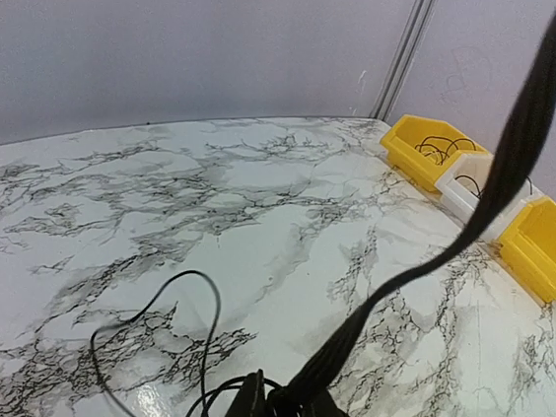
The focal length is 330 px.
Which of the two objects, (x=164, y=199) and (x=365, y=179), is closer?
(x=164, y=199)

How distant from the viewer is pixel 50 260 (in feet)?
0.680

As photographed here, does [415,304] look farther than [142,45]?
No

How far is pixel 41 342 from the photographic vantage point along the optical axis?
0.158m

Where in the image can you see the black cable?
[511,159]

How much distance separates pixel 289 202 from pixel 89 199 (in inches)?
7.87

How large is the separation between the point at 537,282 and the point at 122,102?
590mm

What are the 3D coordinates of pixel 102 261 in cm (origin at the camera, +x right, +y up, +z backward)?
(-13.1, -3.9, -22.3)

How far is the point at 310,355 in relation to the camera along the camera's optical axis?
0.209 m

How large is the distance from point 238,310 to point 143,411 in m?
0.097

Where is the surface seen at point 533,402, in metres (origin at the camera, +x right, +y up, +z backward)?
(0.228, -0.172, -0.200)

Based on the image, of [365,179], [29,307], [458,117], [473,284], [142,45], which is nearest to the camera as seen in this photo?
[29,307]

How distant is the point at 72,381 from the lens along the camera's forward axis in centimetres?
14.8

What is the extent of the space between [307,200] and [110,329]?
241 mm

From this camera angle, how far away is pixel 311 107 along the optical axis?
24.57 inches

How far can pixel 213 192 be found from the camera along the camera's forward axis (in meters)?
0.328

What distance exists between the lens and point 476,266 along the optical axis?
0.348m

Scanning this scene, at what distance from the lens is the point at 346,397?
0.617ft
